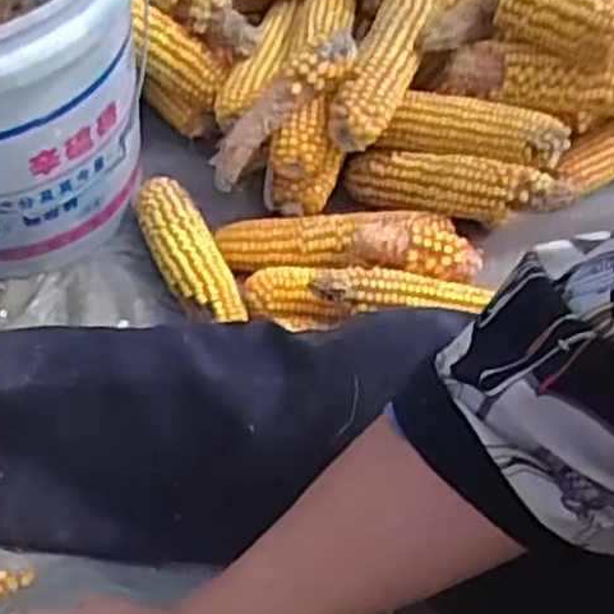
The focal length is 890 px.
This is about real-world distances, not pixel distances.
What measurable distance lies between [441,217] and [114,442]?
0.334 m

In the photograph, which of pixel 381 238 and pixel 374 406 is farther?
pixel 381 238

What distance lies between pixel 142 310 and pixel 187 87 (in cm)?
20.3

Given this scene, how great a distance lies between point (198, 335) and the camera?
57.5cm

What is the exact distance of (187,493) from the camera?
1.858 ft

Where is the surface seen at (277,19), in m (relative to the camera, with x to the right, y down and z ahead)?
(-0.028, -0.248, 0.824)

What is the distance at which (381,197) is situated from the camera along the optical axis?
0.794m

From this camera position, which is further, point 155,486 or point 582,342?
point 155,486

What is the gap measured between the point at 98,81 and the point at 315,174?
0.678 ft

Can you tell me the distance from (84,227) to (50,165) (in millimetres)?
98

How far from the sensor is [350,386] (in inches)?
19.96

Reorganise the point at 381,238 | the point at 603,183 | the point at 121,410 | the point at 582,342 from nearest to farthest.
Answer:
1. the point at 582,342
2. the point at 121,410
3. the point at 381,238
4. the point at 603,183

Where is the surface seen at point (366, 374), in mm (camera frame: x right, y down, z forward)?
(33, 39, 509)

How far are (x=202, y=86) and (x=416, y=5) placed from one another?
18.8 centimetres

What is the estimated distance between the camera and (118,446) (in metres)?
0.570

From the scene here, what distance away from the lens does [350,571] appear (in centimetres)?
38.4

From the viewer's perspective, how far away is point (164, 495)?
0.572 m

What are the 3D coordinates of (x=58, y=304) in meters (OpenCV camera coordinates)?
(-0.210, -0.001, 0.743)

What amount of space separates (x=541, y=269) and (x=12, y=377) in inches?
14.68

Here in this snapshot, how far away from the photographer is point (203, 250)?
0.727m

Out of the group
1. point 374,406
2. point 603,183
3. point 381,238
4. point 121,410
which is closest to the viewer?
point 374,406

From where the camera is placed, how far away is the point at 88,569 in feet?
1.948
